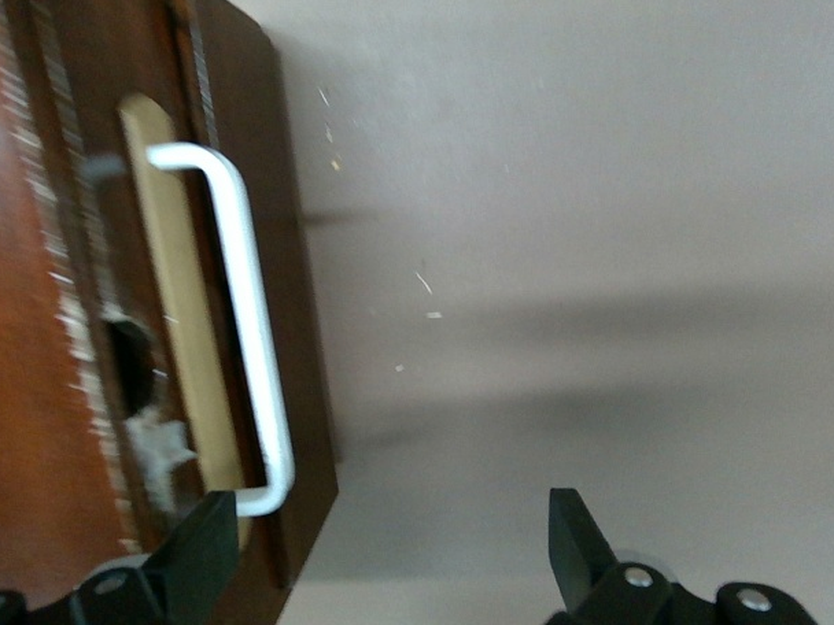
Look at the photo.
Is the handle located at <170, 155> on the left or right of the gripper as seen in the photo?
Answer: The answer is left.
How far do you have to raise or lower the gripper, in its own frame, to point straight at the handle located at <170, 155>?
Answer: The gripper should go 11.6 cm up.
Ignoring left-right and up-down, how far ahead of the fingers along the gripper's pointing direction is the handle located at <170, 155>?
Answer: About 5.7 cm, forward only.
